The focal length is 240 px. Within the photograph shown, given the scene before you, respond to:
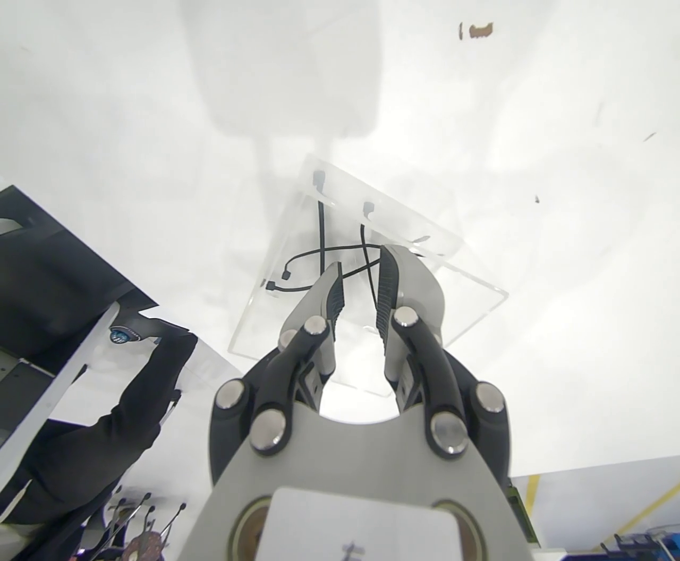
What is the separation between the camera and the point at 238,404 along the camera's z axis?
0.217ft

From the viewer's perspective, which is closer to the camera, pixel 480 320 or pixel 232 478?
pixel 232 478

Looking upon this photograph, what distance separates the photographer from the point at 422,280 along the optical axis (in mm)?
100

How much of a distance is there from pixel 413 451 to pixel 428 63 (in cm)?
12.5

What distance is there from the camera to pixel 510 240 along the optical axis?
13.3 cm

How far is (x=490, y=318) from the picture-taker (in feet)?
0.551

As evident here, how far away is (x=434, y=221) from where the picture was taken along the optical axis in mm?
127

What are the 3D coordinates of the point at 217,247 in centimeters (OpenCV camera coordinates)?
(-8.2, -0.9, 13.6)

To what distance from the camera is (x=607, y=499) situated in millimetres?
2421

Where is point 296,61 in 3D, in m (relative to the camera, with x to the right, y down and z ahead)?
(-0.024, -0.076, 0.090)

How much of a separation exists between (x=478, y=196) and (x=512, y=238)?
35 millimetres

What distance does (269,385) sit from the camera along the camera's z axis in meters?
0.067

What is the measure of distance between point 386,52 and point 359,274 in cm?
10.4

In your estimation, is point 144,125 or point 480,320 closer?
point 144,125

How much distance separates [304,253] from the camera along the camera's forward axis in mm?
138

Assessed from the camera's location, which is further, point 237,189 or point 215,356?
point 215,356

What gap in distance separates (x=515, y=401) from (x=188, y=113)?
0.327 metres

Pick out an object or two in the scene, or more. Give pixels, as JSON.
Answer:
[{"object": "clear plate", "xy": [467, 287]}]
